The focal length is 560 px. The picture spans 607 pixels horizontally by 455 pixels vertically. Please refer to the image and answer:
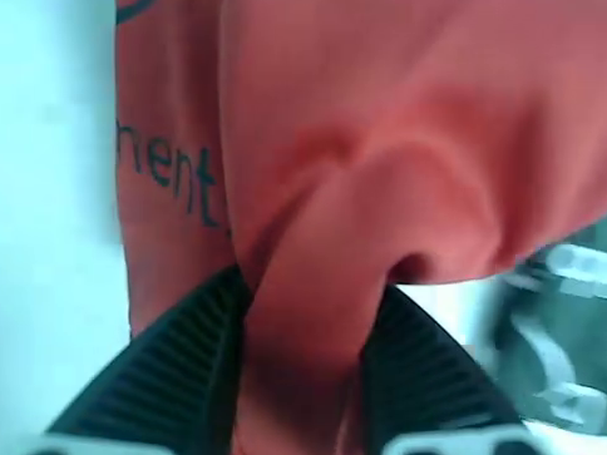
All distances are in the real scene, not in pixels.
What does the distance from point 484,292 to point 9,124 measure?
0.200 metres

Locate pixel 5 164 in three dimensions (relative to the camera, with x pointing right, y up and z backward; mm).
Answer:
(-114, 24, -221)

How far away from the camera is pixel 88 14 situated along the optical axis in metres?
0.202

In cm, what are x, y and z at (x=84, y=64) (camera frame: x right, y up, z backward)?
(-8.0, 6.0, -20.8)

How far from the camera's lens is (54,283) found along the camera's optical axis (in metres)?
0.238

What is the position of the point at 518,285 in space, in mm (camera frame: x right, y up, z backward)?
(90, -24, -235)

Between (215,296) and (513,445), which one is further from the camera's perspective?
(215,296)

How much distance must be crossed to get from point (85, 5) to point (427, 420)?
0.184m

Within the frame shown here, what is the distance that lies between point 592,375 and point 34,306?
0.235 metres

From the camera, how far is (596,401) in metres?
0.239

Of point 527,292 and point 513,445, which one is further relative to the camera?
point 527,292

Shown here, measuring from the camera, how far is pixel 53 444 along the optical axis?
0.077 metres

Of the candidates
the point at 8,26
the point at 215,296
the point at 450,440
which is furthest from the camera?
the point at 8,26

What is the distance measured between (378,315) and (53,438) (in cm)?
6.1

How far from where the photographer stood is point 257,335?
121mm

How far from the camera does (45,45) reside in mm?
206

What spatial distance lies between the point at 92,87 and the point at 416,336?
0.532ft

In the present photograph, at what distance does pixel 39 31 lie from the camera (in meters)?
0.204

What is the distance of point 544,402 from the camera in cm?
23.6

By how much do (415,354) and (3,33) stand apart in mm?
188

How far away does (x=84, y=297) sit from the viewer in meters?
0.240

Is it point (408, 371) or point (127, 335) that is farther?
point (127, 335)

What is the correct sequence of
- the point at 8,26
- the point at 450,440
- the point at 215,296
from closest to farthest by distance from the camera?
the point at 450,440 → the point at 215,296 → the point at 8,26
